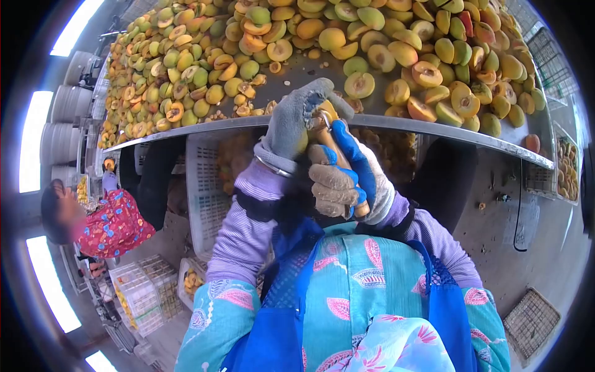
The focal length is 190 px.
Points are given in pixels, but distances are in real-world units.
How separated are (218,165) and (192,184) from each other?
0.187 m

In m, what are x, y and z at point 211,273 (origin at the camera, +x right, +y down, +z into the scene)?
(-0.141, 0.123, 0.239)

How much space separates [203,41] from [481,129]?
80.6 cm

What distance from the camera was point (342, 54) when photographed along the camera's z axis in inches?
12.73

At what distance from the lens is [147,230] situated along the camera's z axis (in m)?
0.685

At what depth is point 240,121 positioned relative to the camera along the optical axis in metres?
0.372

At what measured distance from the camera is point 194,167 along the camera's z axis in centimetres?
67.3

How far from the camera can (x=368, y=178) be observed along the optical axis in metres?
0.217

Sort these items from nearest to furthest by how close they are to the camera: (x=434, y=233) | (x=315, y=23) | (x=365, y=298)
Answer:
(x=365, y=298) → (x=434, y=233) → (x=315, y=23)

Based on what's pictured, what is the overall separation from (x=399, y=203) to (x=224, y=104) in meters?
0.485

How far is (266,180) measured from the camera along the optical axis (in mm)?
237

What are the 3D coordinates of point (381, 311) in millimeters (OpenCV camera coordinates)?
(80, 128, 161)

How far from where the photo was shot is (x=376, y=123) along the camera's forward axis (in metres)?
0.301

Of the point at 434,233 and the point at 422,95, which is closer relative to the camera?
the point at 434,233

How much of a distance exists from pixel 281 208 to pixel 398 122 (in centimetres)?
24.3

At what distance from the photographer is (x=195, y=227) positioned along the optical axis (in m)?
0.662

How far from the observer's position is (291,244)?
292mm

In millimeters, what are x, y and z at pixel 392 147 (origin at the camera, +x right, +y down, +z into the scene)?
(244, -122, 488)

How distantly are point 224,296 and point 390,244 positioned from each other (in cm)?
22.8

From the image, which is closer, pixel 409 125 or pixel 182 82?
pixel 409 125

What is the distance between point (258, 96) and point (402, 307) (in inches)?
19.44

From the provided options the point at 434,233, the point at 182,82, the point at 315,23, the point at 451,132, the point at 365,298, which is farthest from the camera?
the point at 182,82

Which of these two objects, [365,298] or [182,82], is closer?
[365,298]
